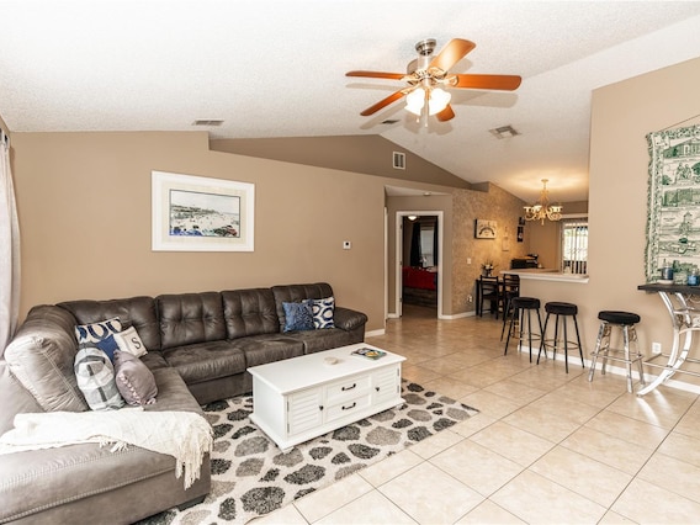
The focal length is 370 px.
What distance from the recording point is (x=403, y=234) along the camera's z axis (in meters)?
9.21

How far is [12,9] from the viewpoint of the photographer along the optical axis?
1706 millimetres

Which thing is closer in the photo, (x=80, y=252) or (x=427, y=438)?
(x=427, y=438)

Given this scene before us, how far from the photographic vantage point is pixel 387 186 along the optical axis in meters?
6.11

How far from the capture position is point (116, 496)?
5.92ft

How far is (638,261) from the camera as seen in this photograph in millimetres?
3895

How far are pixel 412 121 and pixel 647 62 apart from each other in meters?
2.59

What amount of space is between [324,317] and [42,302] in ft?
9.13

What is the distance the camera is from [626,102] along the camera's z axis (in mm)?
3928

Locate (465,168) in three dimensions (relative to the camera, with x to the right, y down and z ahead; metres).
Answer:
(2.22, -1.82, 7.04)

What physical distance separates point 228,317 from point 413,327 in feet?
11.4

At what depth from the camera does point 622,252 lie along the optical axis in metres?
4.01

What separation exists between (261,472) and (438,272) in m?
5.61

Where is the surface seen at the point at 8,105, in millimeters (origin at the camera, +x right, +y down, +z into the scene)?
(-2538, -1167, 2732)

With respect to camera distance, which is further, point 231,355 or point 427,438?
point 231,355

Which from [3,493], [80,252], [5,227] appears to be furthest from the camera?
[80,252]

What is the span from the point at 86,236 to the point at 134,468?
8.82ft

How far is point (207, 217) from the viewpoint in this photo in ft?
14.0

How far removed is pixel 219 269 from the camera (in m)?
4.39

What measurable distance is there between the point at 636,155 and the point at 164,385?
500 centimetres

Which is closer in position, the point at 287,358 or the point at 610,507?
the point at 610,507

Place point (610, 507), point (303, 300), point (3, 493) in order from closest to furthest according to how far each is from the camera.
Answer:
1. point (3, 493)
2. point (610, 507)
3. point (303, 300)

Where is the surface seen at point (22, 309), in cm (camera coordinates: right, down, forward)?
(-301, 44, 338)
